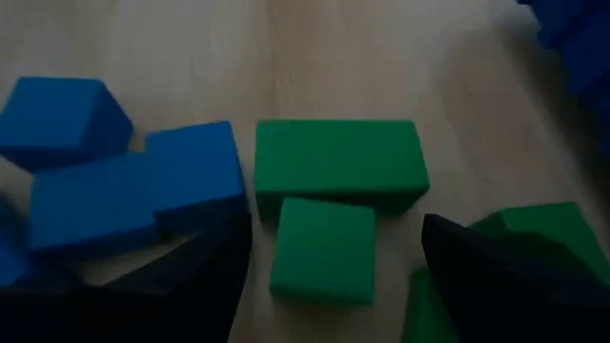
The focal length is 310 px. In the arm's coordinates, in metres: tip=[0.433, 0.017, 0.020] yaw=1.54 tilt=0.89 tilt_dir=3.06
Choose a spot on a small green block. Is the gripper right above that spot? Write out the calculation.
Small green block: pixel (323, 250)
Spot straight below the gripper: (337, 224)
Offset right in the picture ≈ -0.007 m
Offset up in the picture ≈ -0.012 m
Picture right, in the arm's axes = (cos(yaw), sin(yaw)) = (cos(1.54), sin(1.54)) = (0.031, 1.000)
Picture up, in the arm's axes = (-sin(yaw), cos(yaw)) = (-1.000, 0.031)
Move = offset right · picture right + offset up · picture up = -0.007 · (0.031, 1.000) + (-0.012) · (-1.000, 0.031) = (0.012, -0.007) m
Goal = tip + move = (0.433, 0.017) + (0.012, -0.007) = (0.445, 0.010) m
Length of the move = √(0.012² + (-0.007)²) = 0.014 m
Lined up (within 0.02 m)? 0.014 < 0.02, so yes
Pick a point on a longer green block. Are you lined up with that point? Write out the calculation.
Longer green block: pixel (338, 165)
Spot straight below the gripper: (337, 224)
Offset right in the picture ≈ -0.001 m
Offset up in the picture ≈ 0.016 m
Picture right, in the arm's axes = (cos(yaw), sin(yaw)) = (cos(1.54), sin(1.54)) = (0.031, 1.000)
Picture up, in the arm's axes = (-sin(yaw), cos(yaw)) = (-1.000, 0.031)
Move = offset right · picture right + offset up · picture up = -0.001 · (0.031, 1.000) + 0.016 · (-1.000, 0.031) = (-0.016, -0.001) m
Goal = tip + move = (0.433, 0.017) + (-0.016, -0.001) = (0.417, 0.016) m
Length of the move = √((-0.016)² + (-0.001)²) = 0.016 m
Lined up (within 0.02 m)? 0.016 < 0.02, so yes
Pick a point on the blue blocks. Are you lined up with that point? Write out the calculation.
Blue blocks: pixel (134, 194)
Spot straight below the gripper: (337, 224)
Offset right in the picture ≈ -0.068 m
Offset up in the picture ≈ 0.005 m
Picture right, in the arm's axes = (cos(yaw), sin(yaw)) = (cos(1.54), sin(1.54)) = (0.031, 1.000)
Picture up, in the arm's axes = (-sin(yaw), cos(yaw)) = (-1.000, 0.031)
Move = offset right · picture right + offset up · picture up = -0.068 · (0.031, 1.000) + 0.005 · (-1.000, 0.031) = (-0.007, -0.068) m
Goal = tip + move = (0.433, 0.017) + (-0.007, -0.068) = (0.426, -0.051) m
Length of the move = √((-0.007)² + (-0.068)²) = 0.068 m
Lined up (within 0.02 m)? 0.068 ≥ 0.02, so no
